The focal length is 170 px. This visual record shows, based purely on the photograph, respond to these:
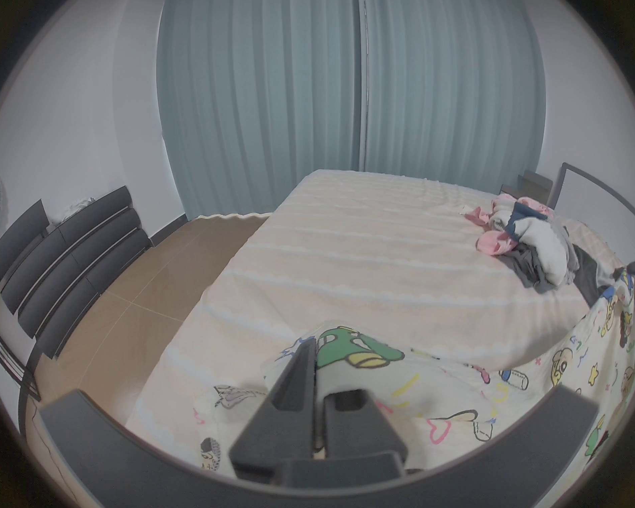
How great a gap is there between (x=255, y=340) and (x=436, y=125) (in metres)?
1.466

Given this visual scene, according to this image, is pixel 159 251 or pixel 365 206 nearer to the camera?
pixel 365 206

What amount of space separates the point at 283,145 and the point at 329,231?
106.1 cm

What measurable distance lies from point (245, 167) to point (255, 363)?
1422 mm

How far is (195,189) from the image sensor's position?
133.1 cm

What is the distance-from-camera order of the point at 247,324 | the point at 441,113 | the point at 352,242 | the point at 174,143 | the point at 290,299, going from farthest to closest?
the point at 174,143
the point at 441,113
the point at 352,242
the point at 290,299
the point at 247,324

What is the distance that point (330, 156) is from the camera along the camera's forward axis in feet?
3.622

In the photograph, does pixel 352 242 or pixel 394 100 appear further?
pixel 394 100

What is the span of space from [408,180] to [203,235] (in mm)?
1485

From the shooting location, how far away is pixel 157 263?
962 millimetres

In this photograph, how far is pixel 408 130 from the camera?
91.5 centimetres

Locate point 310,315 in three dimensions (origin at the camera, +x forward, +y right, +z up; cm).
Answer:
(19.9, -0.9, -7.3)

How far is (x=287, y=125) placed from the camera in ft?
3.304

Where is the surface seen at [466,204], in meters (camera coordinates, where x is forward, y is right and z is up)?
(0.525, 0.573, 0.188)

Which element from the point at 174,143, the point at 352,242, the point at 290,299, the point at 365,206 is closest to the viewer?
the point at 290,299

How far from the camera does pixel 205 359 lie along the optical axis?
150 mm

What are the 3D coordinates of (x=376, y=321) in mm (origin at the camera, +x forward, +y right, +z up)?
(187, 68, -78)

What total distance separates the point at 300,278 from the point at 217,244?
113.2cm

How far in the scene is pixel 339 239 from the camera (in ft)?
1.094

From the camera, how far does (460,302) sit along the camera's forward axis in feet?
0.635

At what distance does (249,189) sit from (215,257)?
0.651 meters

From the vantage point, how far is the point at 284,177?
124.3 cm

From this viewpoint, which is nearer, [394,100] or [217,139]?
[394,100]
